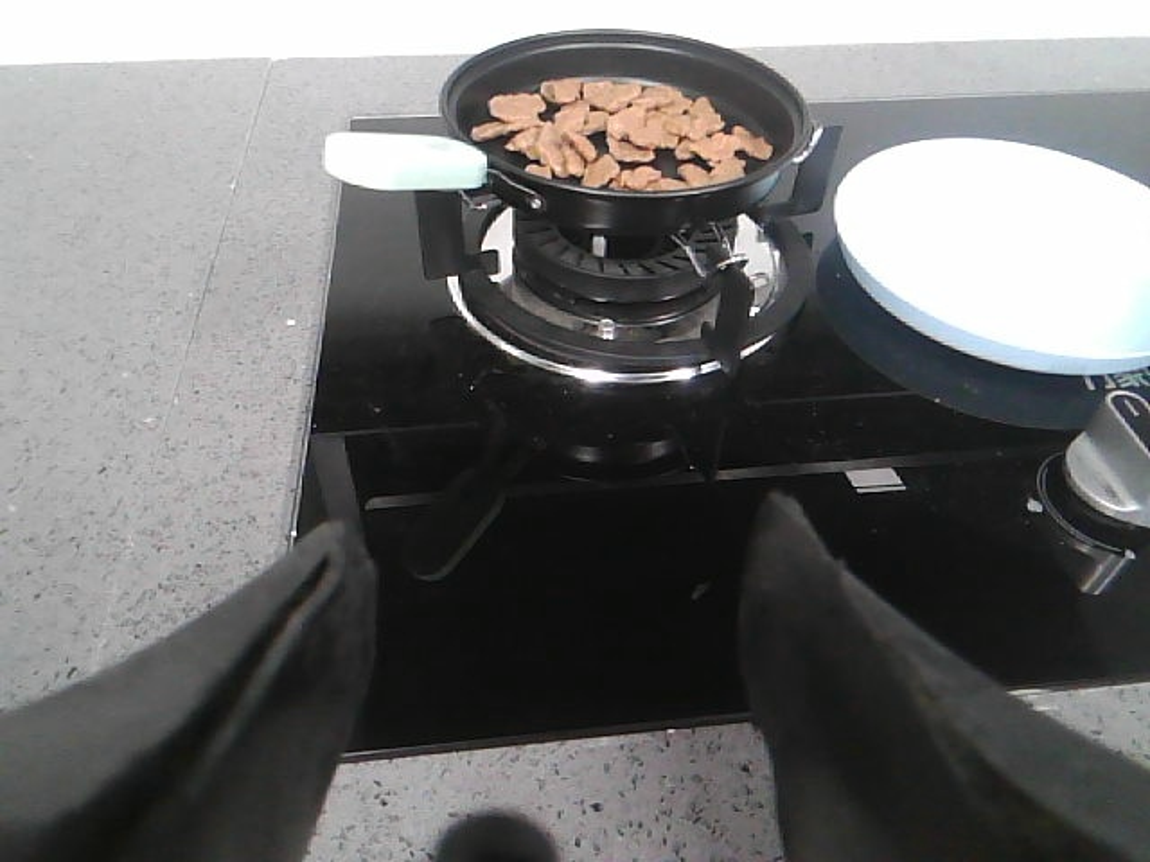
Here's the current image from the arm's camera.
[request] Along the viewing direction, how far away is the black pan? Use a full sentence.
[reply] The z-distance from the camera to the black pan is 433 millimeters.
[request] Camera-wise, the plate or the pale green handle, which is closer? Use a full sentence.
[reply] In this photo, of the plate and the pale green handle, the one closer to the camera is the pale green handle.
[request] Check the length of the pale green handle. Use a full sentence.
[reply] The physical length of the pale green handle comes to roughly 59 millimeters.
